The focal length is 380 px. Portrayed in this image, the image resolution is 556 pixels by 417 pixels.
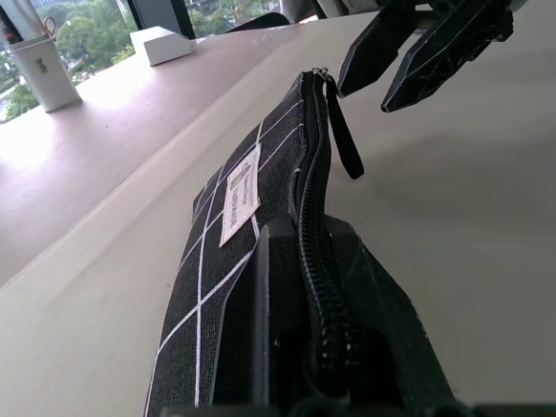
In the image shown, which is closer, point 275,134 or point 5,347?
point 275,134

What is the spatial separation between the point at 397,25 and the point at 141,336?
0.24m

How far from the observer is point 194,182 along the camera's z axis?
11.41 inches

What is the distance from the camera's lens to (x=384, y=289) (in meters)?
0.07

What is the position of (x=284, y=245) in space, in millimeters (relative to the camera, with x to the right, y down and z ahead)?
(1, 7, 75)

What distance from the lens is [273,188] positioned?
0.13m

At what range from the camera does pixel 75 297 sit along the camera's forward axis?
21.2 centimetres

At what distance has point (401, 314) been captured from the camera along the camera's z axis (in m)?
0.07

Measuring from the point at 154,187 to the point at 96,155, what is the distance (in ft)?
0.43

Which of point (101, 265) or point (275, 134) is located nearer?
point (275, 134)

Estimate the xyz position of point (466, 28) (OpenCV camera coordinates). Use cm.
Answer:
(9.4, -9.0, 18.8)

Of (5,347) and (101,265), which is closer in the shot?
(5,347)

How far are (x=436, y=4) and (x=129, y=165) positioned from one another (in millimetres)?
273

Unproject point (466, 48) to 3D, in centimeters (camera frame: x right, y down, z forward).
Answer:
(9.6, -8.2, 19.2)

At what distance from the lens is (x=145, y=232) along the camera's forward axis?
0.25m

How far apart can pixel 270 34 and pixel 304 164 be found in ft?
2.04

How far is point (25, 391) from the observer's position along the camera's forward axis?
16.7 cm

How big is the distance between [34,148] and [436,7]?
1.476 feet

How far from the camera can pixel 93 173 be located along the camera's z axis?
34.7 centimetres

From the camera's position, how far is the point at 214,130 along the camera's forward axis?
36.5cm

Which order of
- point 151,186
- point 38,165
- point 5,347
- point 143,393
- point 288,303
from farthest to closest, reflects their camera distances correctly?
point 38,165, point 151,186, point 5,347, point 143,393, point 288,303

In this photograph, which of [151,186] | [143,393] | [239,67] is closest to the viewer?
[143,393]

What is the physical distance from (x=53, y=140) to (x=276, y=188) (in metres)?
0.43
